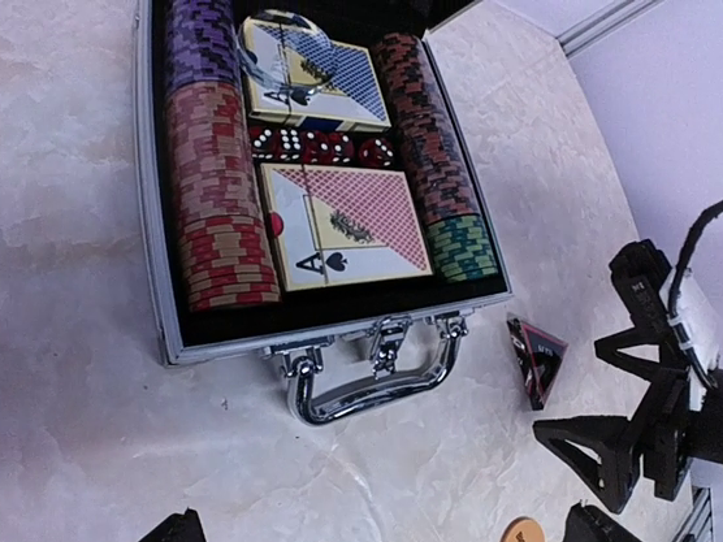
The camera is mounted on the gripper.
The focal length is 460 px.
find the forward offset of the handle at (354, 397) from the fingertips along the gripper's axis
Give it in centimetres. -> 12
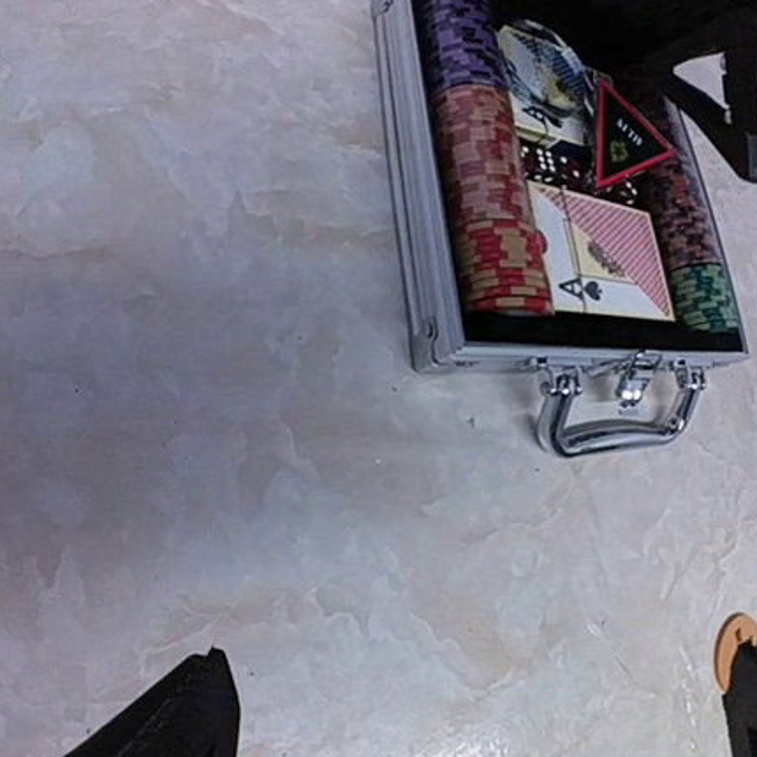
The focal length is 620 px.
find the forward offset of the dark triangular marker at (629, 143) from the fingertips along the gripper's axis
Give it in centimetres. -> 29
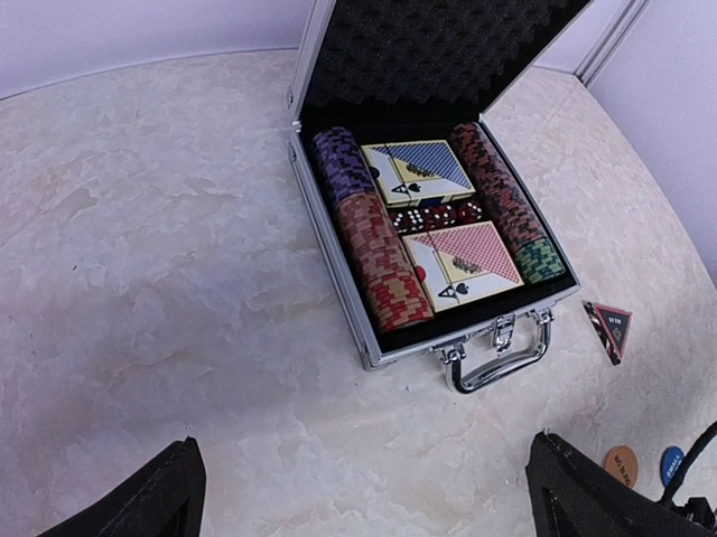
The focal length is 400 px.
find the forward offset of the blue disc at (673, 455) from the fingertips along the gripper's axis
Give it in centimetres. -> 11
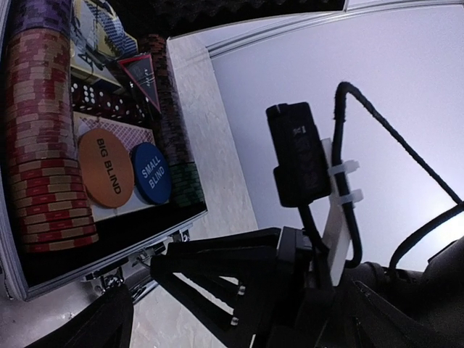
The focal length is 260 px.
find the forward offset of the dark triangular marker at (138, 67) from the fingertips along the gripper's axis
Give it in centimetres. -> 15
